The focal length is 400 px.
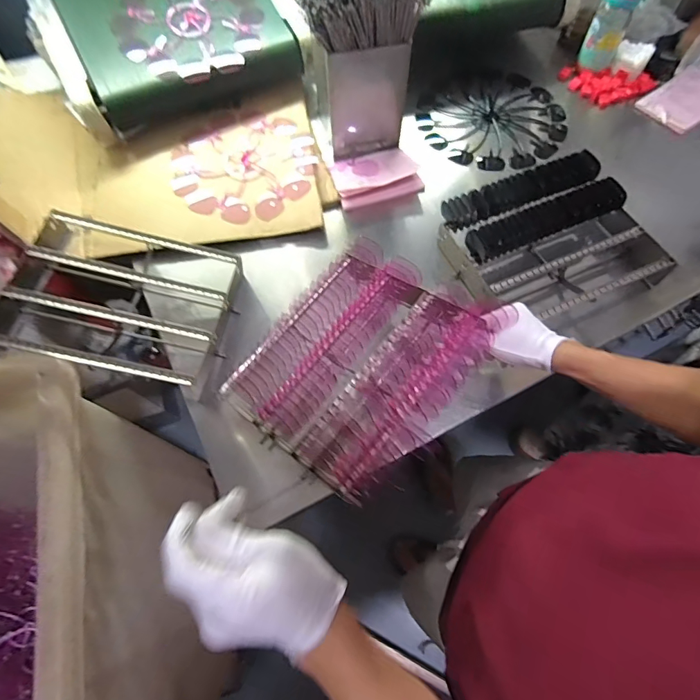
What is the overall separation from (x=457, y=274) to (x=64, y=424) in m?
0.668

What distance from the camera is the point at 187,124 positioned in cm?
89.3

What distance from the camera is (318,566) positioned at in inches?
11.77

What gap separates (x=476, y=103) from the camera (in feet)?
3.068

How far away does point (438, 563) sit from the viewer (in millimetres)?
612

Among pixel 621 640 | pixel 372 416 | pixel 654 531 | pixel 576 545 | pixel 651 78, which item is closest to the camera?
pixel 621 640

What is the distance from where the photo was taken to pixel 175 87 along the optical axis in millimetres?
838

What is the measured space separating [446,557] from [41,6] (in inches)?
48.99

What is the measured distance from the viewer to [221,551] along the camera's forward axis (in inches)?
10.69

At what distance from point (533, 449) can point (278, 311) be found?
1020mm

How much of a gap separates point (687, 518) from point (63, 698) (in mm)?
633

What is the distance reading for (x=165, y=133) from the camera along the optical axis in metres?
0.884

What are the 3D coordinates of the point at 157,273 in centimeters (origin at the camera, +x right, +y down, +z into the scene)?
(-35.6, -14.1, 77.3)

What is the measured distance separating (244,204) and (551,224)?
55.9 cm

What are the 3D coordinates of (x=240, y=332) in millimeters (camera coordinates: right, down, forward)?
(-190, -28, 714)

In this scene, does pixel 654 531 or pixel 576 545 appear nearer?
pixel 654 531

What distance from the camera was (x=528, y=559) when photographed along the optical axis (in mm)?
340

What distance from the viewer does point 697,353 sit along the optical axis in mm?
641

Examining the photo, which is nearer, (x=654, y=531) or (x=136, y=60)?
(x=654, y=531)

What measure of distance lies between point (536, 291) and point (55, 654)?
33.86 inches

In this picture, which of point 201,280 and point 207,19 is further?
point 207,19

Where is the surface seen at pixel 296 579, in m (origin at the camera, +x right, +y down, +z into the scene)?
(-0.038, 0.165, 0.282)

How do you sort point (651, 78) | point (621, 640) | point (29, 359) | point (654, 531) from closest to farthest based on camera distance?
point (621, 640) < point (654, 531) < point (29, 359) < point (651, 78)
